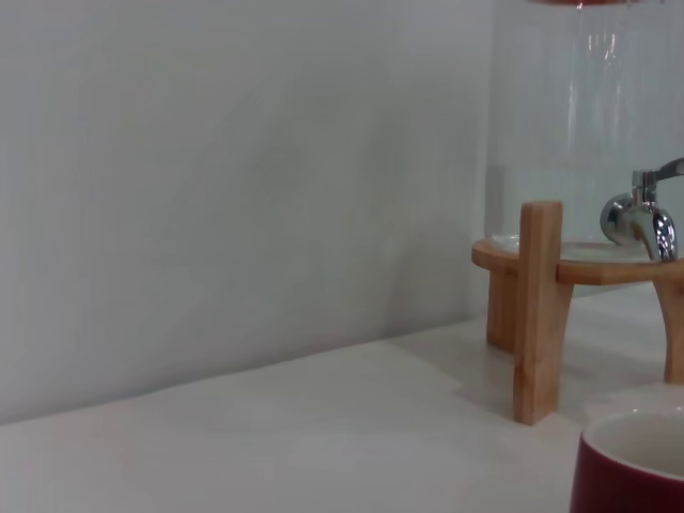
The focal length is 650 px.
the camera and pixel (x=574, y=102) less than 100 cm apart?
Yes.
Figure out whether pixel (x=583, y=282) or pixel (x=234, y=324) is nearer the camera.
Pixel (x=583, y=282).
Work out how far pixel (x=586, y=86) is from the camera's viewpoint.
44.3 cm.
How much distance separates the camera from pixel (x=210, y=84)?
47.2 cm.
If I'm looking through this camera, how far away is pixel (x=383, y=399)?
45.4 cm.
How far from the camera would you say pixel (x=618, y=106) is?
43.8 cm.
